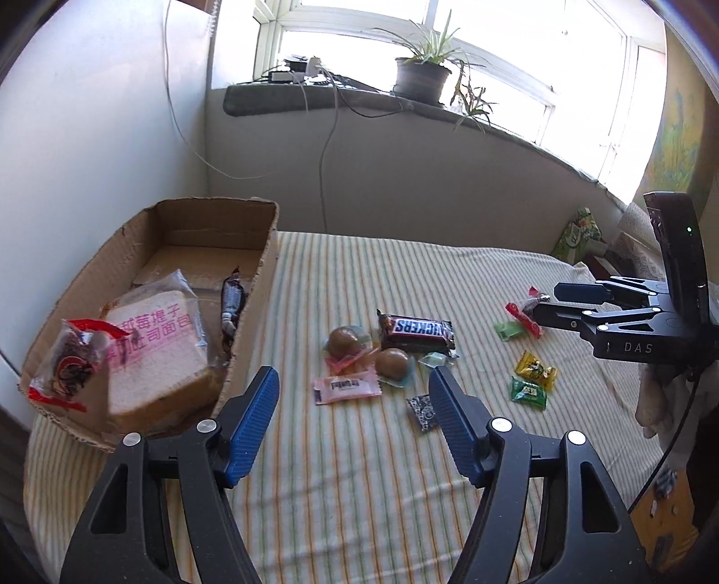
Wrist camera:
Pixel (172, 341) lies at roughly 15.0 centimetres from the camera.
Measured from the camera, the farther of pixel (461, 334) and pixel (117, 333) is pixel (461, 334).
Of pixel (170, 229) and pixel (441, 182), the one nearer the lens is pixel (170, 229).
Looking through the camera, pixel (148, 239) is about 25.0 centimetres away.
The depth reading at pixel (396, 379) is 20.7 centimetres.
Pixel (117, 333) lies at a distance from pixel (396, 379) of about 21.1 centimetres.
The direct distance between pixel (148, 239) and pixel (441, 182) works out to 65.2 centimetres.
